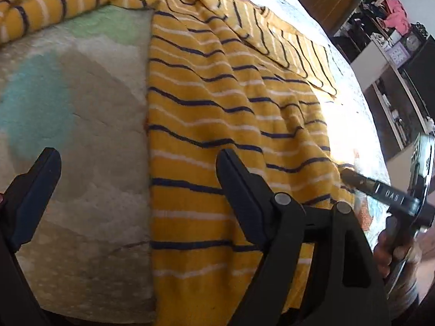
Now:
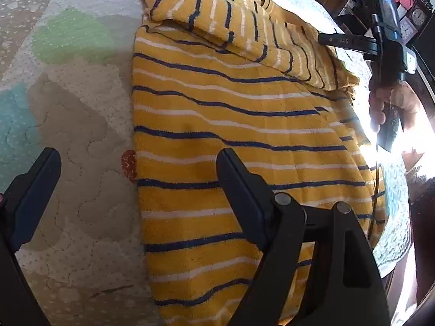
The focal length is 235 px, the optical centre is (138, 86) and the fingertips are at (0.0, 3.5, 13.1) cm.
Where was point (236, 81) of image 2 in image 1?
[236, 68]
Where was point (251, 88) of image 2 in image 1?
[248, 74]
